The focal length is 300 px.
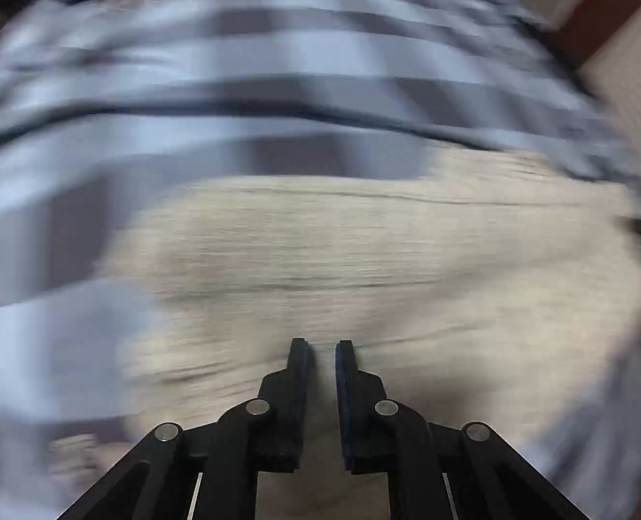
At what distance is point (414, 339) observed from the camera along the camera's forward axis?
163 mm

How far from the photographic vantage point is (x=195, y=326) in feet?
0.515

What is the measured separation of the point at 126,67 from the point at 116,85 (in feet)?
0.102

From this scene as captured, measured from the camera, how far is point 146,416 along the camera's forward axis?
13.2cm

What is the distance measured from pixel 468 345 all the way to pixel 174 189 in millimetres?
211

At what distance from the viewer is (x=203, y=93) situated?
0.203 m

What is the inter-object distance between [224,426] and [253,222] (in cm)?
12.9

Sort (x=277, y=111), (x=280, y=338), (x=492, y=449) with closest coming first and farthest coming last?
(x=492, y=449) < (x=280, y=338) < (x=277, y=111)

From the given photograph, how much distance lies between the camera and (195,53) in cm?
22.1

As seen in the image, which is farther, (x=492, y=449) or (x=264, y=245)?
(x=264, y=245)

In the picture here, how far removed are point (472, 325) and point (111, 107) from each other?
32.2 cm

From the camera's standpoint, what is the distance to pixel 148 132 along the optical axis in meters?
0.183

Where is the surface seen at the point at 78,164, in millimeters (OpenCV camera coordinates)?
(-185, -75, 164)

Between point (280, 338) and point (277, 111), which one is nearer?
point (280, 338)

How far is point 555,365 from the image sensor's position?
0.537 feet

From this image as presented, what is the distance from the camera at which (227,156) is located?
0.610 ft

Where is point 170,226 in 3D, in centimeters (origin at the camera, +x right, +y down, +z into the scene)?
(-9.2, -2.1, 16.6)

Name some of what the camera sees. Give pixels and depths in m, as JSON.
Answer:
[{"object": "cloth", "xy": [365, 268], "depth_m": 0.179}, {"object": "checked cover", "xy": [219, 94], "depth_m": 0.205}]
